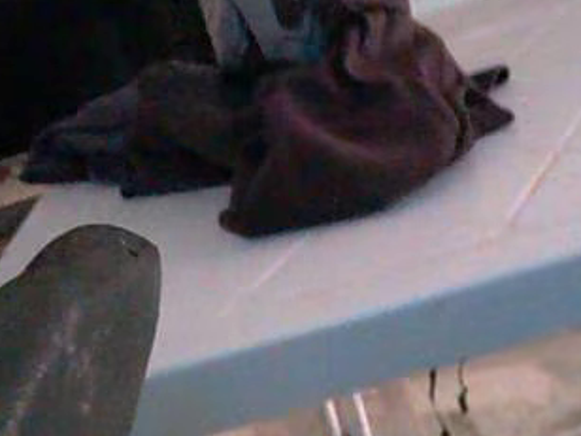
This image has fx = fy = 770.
Which is farther away in this picture, the spot at pixel x=91, y=416 or the spot at pixel x=395, y=259? The spot at pixel x=395, y=259.
What's the camera-distance offset of the spot at pixel x=253, y=216 beyond the spot at pixel x=132, y=404? I need it in cm. A rough figure will do. Roughly 35 cm.
does the spot at pixel x=459, y=78 exceed 100 cm in distance from the camera
Yes or no? No.
What is the Euclidean distance between the spot at pixel x=132, y=404 and the spot at pixel x=259, y=216? I need it in cm. A rough figure will do. Roughly 35 cm.
Work out how far the spot at pixel x=265, y=99 is from the camera's viewpoint. I need it in cm. A rough figure will do. Roughly 49 cm.
Compute the norm of the vector from the spot at pixel x=265, y=99 to the spot at pixel x=253, y=216. I need it in cm. A rough figure will do. Roughly 8 cm.
